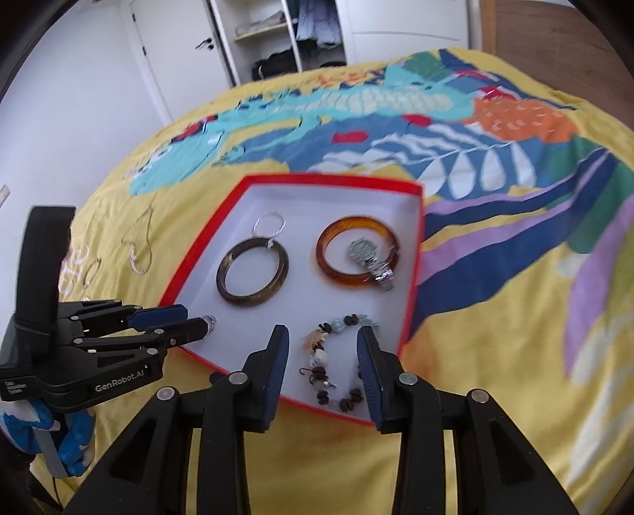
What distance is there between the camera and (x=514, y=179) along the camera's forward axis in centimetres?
22.7

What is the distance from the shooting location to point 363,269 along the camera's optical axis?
20.8 centimetres

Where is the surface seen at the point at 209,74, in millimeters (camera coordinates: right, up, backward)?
(-902, 1555, -1314)

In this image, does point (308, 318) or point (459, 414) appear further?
point (308, 318)

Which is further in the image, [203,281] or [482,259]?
[203,281]

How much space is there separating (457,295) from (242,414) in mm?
171

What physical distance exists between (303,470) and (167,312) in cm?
16.5

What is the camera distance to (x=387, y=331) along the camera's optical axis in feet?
0.564

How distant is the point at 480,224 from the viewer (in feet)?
0.660

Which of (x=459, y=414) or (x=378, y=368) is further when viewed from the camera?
(x=378, y=368)

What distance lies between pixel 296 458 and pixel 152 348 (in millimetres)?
120

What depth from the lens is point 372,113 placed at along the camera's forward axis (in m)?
0.399

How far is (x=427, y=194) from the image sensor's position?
239 mm

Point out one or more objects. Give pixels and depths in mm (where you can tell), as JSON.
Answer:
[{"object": "beaded bracelet", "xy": [333, 364]}, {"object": "red-rimmed white box", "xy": [412, 269]}, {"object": "thin silver hoop", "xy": [270, 223]}, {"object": "dark brown bangle", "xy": [252, 273]}, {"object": "silver watch", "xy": [370, 258], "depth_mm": 210}]

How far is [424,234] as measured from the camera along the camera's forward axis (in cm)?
21.2

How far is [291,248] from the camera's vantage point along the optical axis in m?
0.239

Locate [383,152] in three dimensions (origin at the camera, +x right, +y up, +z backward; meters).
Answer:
(0.082, 0.159, -0.297)

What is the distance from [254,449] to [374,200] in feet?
0.813
